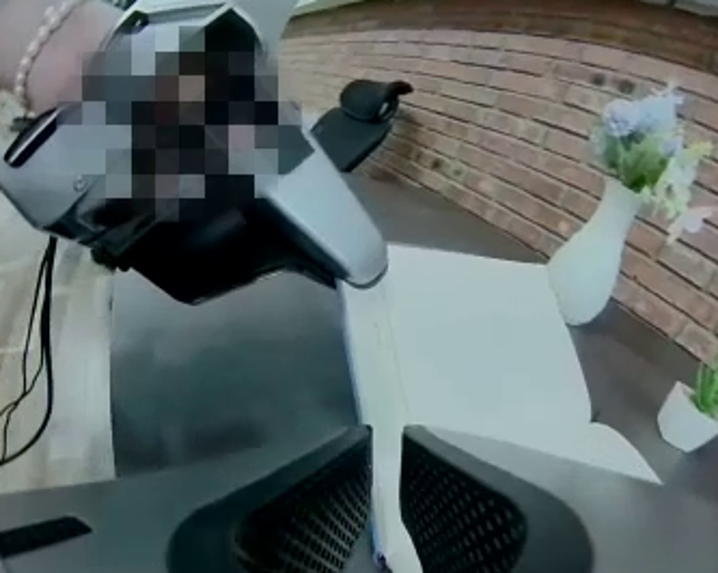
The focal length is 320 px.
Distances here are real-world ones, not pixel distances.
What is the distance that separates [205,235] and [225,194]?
0.035 meters

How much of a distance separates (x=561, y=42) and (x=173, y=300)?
98.5 centimetres

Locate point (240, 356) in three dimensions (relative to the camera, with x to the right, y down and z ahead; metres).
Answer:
(-0.084, 0.050, 0.225)

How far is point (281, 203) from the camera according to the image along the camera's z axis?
4.62 inches

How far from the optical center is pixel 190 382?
19.4 cm

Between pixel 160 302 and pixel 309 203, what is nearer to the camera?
pixel 309 203

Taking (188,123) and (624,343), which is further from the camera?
(624,343)

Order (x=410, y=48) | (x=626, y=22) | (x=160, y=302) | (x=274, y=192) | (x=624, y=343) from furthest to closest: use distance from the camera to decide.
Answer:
1. (x=410, y=48)
2. (x=626, y=22)
3. (x=624, y=343)
4. (x=160, y=302)
5. (x=274, y=192)

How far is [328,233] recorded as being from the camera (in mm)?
127

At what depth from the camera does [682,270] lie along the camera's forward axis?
47.5cm

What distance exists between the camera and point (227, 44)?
0.100m

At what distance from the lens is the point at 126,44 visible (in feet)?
0.266

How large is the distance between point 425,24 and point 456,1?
14.7cm

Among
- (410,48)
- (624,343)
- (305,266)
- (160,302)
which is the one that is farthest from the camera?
(410,48)

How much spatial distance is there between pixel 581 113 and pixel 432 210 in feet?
1.442

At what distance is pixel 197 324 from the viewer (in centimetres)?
24.2

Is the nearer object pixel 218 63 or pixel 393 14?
pixel 218 63

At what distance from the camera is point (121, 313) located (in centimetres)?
22.7

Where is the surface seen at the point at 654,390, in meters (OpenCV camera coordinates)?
(0.375, 0.142, 0.316)

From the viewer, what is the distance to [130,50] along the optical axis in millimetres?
82

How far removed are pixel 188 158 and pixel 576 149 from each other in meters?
0.825

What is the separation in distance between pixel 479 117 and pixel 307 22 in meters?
1.620

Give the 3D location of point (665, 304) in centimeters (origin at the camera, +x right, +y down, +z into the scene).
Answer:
(62.3, 4.7, 50.7)
